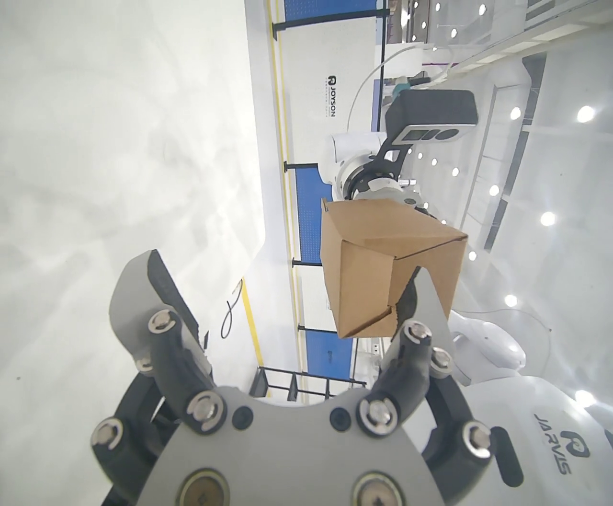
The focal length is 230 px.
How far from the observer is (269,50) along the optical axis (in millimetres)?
2320

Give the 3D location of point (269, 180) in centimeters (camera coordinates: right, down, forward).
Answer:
(-25.8, -85.5, 254.6)

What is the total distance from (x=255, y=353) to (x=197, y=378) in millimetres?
2462

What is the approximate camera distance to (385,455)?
50 millimetres

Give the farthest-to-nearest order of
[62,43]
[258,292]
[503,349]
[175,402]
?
1. [258,292]
2. [503,349]
3. [62,43]
4. [175,402]

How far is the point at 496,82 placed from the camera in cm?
369.8

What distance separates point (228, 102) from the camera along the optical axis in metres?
0.43

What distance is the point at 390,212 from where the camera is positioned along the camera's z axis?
0.19 m

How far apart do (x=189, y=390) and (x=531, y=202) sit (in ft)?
16.84

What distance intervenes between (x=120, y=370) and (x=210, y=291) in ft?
0.64

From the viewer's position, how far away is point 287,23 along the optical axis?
89.83 inches

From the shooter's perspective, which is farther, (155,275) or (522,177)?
(522,177)

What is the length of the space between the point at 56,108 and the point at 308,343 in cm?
472.7

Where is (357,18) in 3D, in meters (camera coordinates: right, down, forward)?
(0.643, -2.360, 2.103)

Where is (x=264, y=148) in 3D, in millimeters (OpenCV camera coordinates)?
(-291, -1113, 2324)

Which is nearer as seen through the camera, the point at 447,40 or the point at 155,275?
the point at 155,275

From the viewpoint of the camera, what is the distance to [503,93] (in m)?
3.67

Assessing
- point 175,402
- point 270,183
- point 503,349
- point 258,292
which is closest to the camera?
point 175,402

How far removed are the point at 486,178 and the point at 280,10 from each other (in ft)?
14.46

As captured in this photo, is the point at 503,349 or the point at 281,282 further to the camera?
the point at 281,282

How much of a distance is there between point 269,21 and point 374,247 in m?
3.25

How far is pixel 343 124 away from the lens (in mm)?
2587

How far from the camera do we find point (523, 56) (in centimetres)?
313.6
